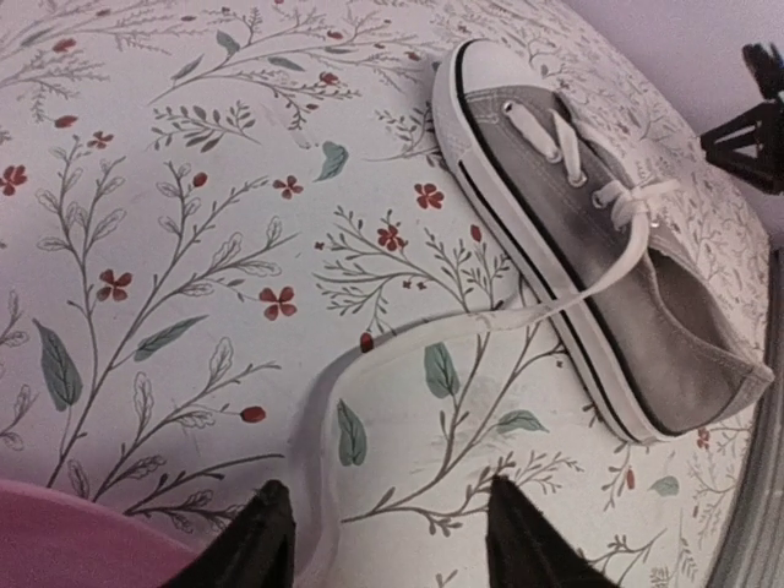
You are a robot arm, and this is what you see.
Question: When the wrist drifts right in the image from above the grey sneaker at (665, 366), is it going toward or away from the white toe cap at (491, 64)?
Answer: away from

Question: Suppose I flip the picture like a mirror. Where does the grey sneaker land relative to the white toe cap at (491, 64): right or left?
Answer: left

